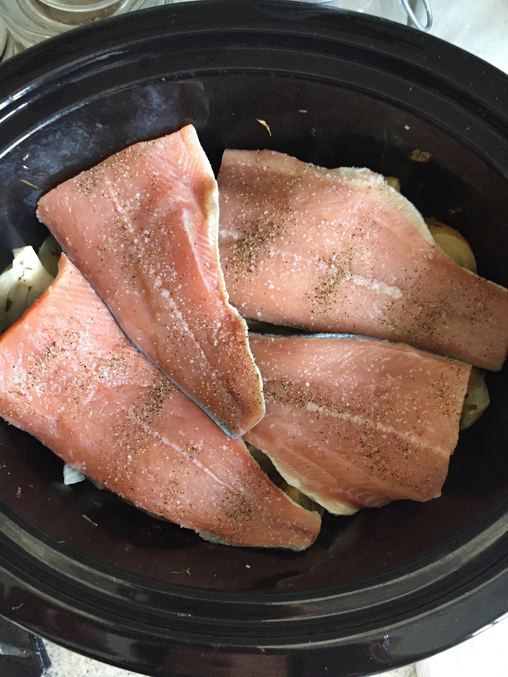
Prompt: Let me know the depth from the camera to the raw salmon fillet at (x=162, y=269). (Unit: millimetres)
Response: 328 millimetres.

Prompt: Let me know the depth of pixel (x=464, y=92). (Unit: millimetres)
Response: 307 millimetres.

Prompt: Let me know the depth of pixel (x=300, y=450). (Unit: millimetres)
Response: 334 millimetres.

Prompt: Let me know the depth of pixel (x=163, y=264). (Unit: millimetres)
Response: 328 millimetres.

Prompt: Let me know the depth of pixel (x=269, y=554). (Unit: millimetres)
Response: 326 millimetres.

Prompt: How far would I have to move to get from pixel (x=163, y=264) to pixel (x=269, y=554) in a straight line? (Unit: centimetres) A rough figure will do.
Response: 14 centimetres.

